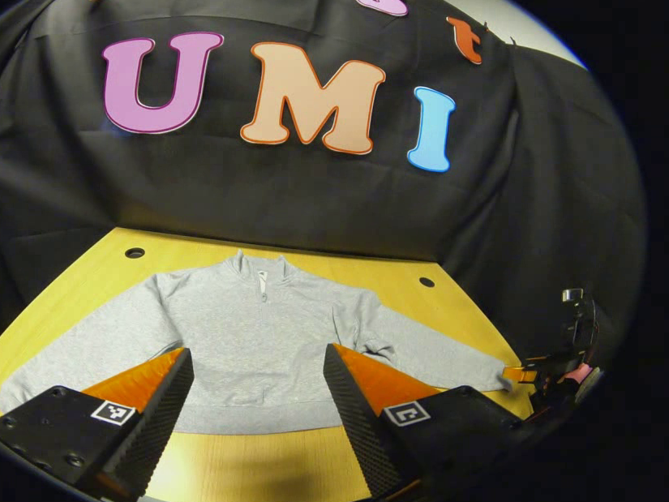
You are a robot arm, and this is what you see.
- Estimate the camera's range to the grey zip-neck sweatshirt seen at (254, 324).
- 44.1 cm
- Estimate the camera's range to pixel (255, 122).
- 49.3 cm
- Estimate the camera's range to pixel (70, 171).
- 38.0 cm
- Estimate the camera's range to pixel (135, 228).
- 56.9 cm
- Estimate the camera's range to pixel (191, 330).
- 37.5 cm
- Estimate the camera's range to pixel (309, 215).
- 65.7 cm
